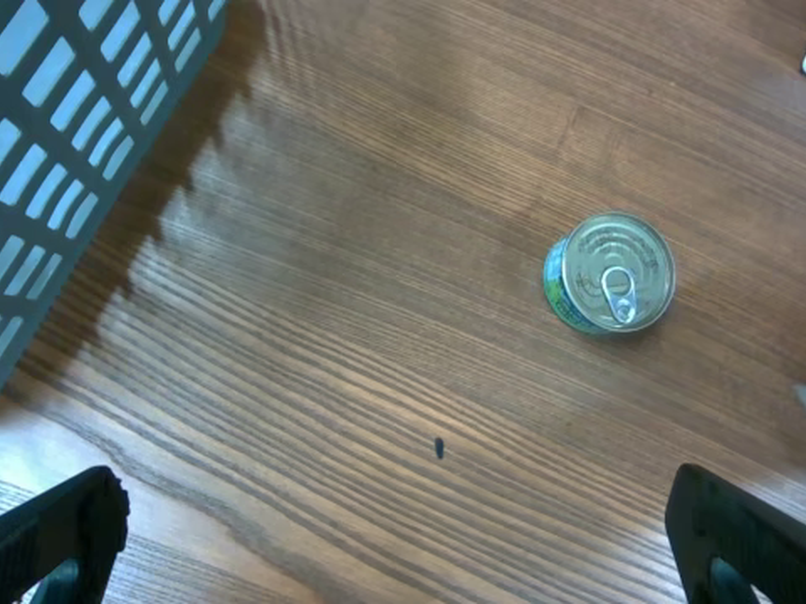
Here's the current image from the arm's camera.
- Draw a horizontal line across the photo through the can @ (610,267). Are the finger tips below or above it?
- below
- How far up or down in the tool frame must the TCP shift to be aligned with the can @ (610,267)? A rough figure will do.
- 2 inches down
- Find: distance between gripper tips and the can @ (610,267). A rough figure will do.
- 11 inches
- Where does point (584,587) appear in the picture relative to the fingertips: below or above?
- below
